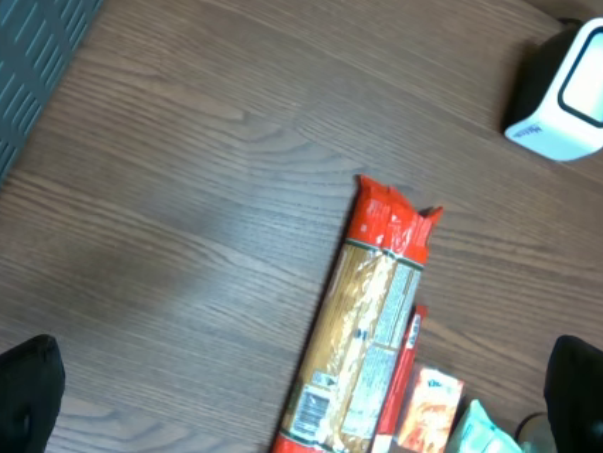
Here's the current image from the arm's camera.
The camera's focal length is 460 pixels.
Q: From the tips of the fingers, how far is it to the pasta pack, in inches? Just the number.
A: 13.4
